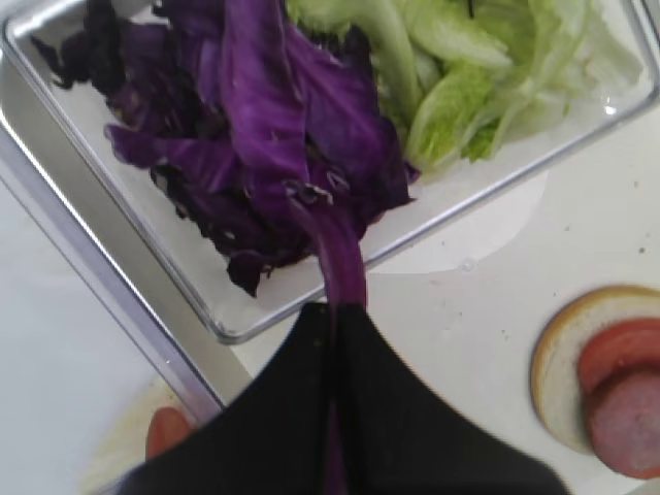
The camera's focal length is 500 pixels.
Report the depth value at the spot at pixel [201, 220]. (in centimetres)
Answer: 20.2 centimetres
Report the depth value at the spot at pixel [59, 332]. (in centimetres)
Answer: 22.8 centimetres
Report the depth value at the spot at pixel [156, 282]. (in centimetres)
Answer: 22.5 centimetres
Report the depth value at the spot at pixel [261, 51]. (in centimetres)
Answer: 17.4 centimetres
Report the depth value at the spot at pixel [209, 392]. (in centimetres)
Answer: 24.2 centimetres
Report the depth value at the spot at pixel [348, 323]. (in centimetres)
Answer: 10.4 centimetres
